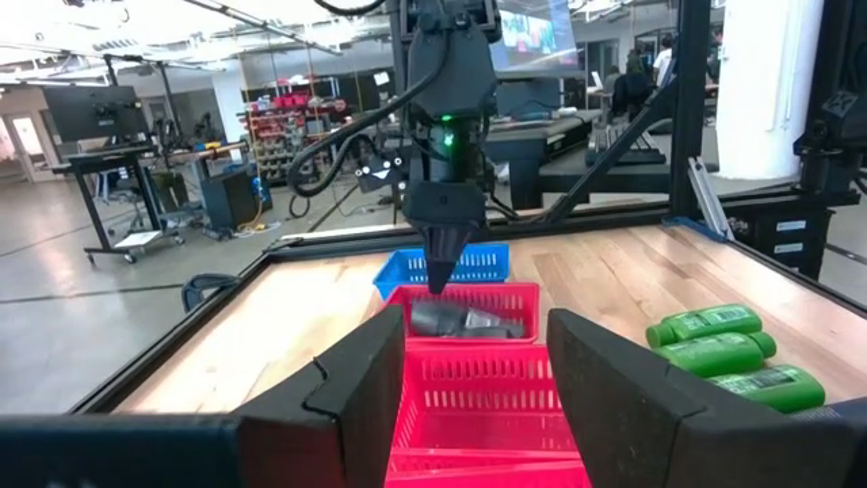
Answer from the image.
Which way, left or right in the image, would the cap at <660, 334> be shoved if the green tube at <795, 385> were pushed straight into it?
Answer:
left
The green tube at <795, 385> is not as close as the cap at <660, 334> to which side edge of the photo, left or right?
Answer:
left
